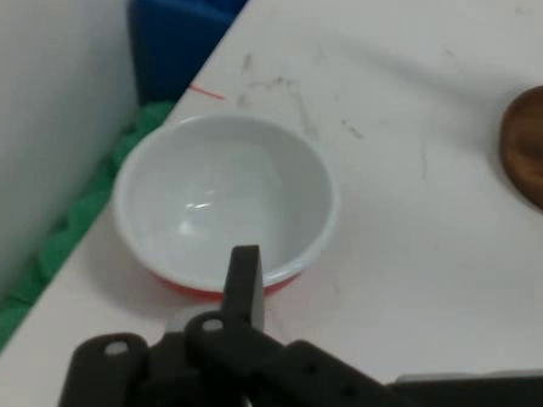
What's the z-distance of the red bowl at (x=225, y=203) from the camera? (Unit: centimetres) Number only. 53.3
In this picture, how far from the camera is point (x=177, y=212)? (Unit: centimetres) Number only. 52.1
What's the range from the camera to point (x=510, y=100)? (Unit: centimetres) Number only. 62.6
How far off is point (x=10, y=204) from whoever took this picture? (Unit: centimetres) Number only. 71.4
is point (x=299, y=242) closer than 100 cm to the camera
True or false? True
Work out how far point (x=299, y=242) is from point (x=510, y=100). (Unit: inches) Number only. 10.3
